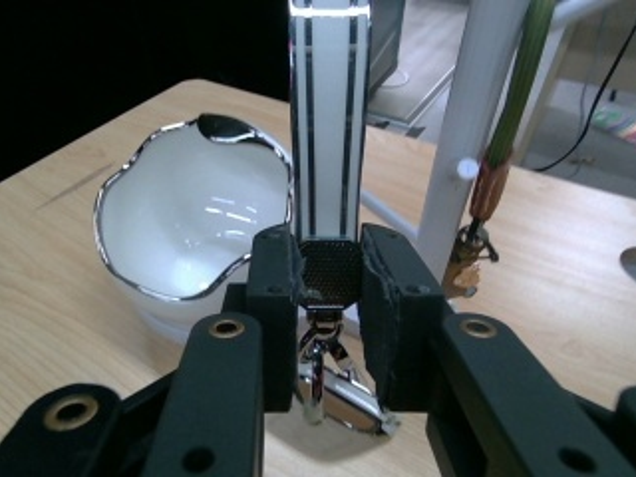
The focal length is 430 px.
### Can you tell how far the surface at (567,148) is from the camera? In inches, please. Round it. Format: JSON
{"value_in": 64}

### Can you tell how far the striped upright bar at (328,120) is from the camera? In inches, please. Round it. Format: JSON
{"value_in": 4}

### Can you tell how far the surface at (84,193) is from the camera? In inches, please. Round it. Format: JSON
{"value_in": 16}

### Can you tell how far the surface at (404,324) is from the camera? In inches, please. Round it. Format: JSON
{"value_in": 3}

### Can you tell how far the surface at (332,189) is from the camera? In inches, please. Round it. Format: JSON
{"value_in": 4}

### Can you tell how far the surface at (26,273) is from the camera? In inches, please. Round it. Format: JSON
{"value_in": 13}

